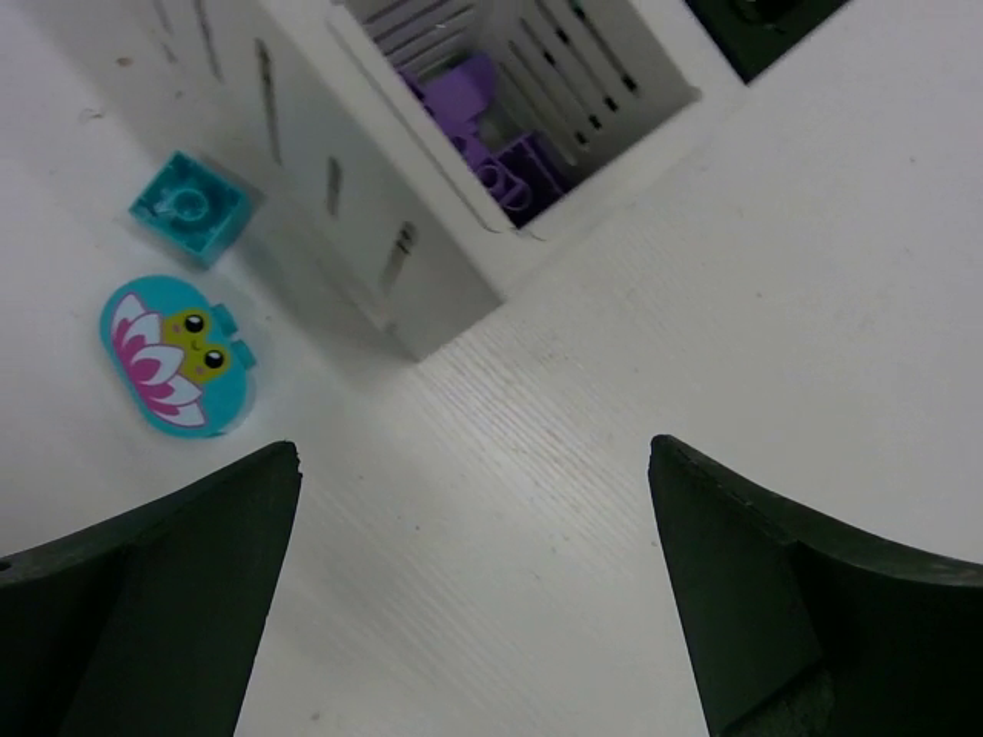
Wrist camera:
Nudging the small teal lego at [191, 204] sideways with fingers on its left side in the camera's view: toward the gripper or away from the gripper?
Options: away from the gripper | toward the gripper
toward the gripper
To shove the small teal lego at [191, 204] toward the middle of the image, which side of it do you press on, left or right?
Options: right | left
left
